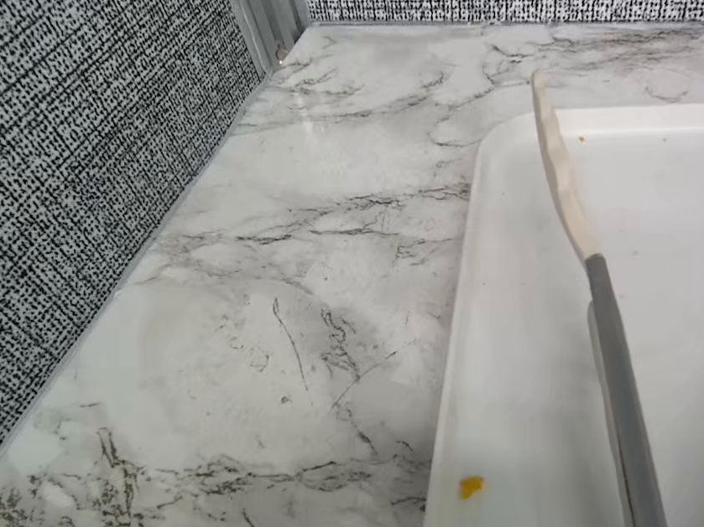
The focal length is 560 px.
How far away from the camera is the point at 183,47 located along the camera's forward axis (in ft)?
1.383

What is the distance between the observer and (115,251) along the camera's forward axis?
14.97 inches

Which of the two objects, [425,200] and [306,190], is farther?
[306,190]

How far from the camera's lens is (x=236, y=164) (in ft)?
1.124

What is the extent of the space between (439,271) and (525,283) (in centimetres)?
3.9

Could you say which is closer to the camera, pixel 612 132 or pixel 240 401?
pixel 240 401

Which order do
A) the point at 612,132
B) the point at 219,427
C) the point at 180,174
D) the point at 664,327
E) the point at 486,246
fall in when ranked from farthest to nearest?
1. the point at 180,174
2. the point at 612,132
3. the point at 486,246
4. the point at 219,427
5. the point at 664,327

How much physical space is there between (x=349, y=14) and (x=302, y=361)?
0.321m

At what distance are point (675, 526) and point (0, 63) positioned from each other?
36.0cm

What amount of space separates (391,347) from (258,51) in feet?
1.062

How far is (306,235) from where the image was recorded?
287 millimetres

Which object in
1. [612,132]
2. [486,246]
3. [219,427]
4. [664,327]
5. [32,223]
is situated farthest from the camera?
[32,223]

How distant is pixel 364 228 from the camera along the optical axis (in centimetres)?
28.0

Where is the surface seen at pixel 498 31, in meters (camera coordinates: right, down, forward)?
(0.101, -0.146, 0.377)

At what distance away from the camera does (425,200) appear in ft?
0.928

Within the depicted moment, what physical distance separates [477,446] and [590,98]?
20.7 centimetres

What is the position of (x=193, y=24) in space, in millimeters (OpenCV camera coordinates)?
(-111, -160, 429)

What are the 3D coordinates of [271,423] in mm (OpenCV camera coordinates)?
(-30, 60, 224)

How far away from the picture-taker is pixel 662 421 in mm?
182

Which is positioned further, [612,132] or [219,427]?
[612,132]

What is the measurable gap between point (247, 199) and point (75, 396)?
0.405 feet

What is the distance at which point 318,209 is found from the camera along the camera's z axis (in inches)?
11.77

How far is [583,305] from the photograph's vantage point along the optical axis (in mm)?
218
